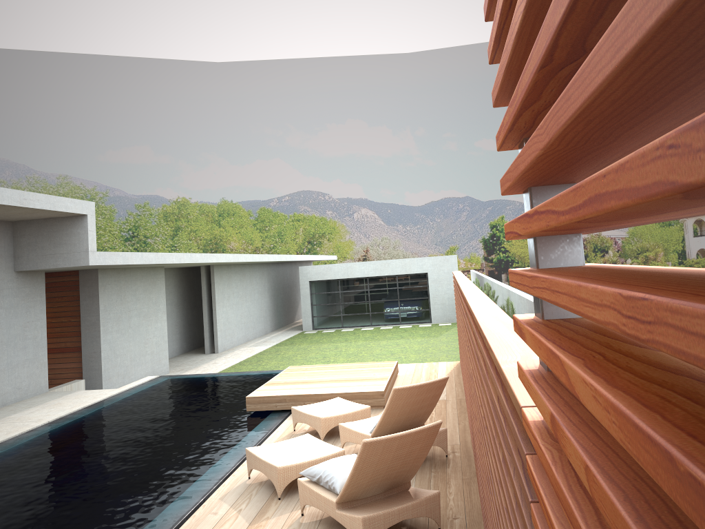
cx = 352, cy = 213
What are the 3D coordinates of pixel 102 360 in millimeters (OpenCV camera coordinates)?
(-5634, 3321, 13734)

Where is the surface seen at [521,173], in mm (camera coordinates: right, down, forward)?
(239, -57, 859)

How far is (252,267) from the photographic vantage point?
81.7 ft

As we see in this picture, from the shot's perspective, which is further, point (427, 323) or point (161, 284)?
point (427, 323)

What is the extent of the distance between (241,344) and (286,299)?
688 centimetres

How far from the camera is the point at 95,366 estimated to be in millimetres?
13690

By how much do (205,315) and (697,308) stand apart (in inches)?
840

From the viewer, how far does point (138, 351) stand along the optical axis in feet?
50.3

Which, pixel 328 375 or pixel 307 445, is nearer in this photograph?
pixel 307 445

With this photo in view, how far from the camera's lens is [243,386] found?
10.9 m

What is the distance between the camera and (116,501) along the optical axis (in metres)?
5.67

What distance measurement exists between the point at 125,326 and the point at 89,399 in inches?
168

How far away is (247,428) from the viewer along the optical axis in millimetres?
7931

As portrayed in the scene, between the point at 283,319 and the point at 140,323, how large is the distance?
13636 millimetres

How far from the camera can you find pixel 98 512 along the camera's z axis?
5.42 metres

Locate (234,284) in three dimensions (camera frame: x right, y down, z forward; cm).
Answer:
(-439, 265, 2263)

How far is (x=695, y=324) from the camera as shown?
0.96ft

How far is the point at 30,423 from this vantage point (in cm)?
917

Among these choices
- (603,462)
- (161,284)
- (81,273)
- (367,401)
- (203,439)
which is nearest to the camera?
(603,462)

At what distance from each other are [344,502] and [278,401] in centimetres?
428

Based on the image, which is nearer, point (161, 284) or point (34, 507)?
point (34, 507)

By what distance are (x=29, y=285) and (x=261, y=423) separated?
6.13 metres

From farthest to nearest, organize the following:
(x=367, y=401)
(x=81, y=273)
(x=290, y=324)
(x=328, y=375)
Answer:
1. (x=290, y=324)
2. (x=81, y=273)
3. (x=328, y=375)
4. (x=367, y=401)
